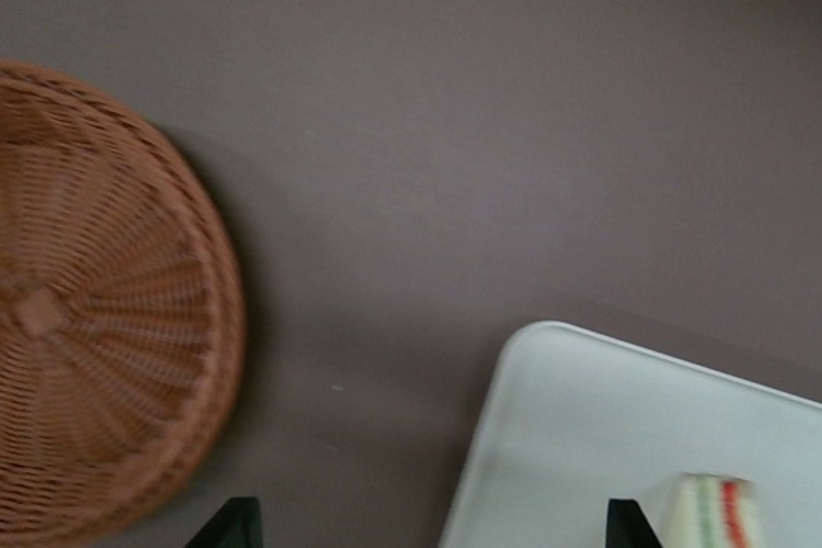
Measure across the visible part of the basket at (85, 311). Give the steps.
Actual size ≈ 25.1 cm
Opposite edges: (120, 105), (120, 529)
Size in the image = 529 − 105 = 424 px
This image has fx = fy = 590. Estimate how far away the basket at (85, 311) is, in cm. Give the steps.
Depth = focal length × actual size / size in the image = 590 × 25.1 / 424 = 34.9 cm
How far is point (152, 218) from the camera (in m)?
0.378
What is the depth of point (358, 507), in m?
0.415
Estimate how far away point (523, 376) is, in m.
0.405
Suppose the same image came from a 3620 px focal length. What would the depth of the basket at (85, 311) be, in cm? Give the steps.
Depth = focal length × actual size / size in the image = 3620 × 25.1 / 424 = 214.3 cm
